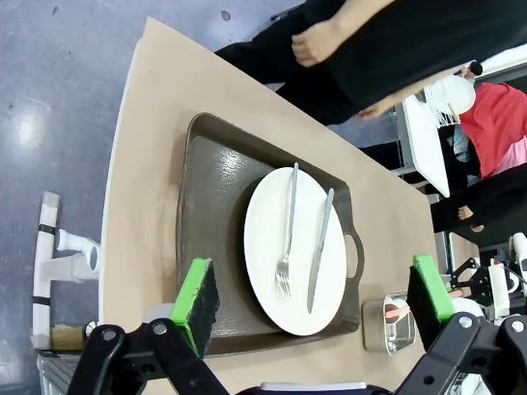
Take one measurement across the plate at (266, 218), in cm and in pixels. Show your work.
Actual span ≈ 25.2 cm
Opposite edges: (285, 168), (304, 335)
Apparent span = √((304 − 285)² + (335 − 168)²) = 168 px
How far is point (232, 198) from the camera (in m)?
0.46
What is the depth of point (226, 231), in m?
0.43
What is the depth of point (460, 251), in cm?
215.7
